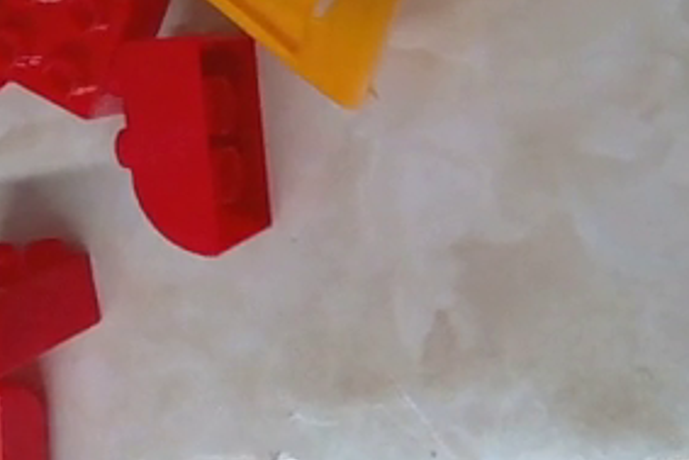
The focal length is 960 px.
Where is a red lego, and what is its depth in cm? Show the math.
Position in the image: (191, 144)
Endpoints: (181, 37), (200, 253)
Size in pixels = √((200 − 181)² + (253 − 37)²) = 217 px
Actual size ≈ 4.6 cm
Distance = focal length × actual size / size in pixels = 960 × 4.6 / 217 = 20.4 cm
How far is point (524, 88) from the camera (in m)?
0.215
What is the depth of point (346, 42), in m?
0.174
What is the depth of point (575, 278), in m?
0.220
